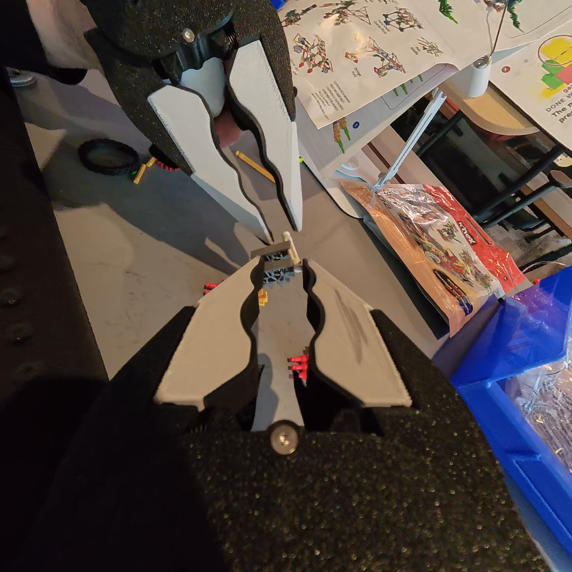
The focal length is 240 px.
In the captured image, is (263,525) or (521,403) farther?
(521,403)

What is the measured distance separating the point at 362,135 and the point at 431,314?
0.739 feet

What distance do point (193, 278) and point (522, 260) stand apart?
12.082 ft

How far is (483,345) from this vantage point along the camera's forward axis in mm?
280

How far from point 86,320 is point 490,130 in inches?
14.45

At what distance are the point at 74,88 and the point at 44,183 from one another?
142 millimetres

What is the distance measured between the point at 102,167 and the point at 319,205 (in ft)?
0.755

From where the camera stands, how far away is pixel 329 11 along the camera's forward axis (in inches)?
8.62

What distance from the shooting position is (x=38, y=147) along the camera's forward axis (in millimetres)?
197

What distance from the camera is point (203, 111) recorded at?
0.426 ft

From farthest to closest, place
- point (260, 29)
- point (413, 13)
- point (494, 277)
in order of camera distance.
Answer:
point (494, 277), point (413, 13), point (260, 29)

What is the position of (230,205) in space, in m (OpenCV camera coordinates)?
(-0.035, -0.050, 0.149)

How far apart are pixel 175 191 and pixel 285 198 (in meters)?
0.139

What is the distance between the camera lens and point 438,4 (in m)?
0.222

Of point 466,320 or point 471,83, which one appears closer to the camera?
point 471,83

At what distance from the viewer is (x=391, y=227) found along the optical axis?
0.324m

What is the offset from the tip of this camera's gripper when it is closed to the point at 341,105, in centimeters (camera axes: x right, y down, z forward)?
(4.6, -13.5, 4.7)

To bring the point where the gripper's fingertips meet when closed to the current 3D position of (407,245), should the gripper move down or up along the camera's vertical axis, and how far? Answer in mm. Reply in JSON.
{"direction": "up", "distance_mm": 38}

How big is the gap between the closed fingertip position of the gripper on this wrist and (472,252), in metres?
0.442

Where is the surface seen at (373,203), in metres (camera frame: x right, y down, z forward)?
(0.125, -0.119, 0.345)

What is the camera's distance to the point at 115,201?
0.202 meters

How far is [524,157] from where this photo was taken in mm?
1382

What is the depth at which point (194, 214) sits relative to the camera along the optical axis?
0.229m

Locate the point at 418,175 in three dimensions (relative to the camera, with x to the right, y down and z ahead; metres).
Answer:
(0.288, -0.240, 0.521)

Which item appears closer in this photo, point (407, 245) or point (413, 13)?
point (413, 13)

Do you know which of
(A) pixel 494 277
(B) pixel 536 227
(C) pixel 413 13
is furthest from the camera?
(B) pixel 536 227

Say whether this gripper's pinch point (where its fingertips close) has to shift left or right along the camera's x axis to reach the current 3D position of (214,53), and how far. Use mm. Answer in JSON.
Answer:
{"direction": "left", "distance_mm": 39}
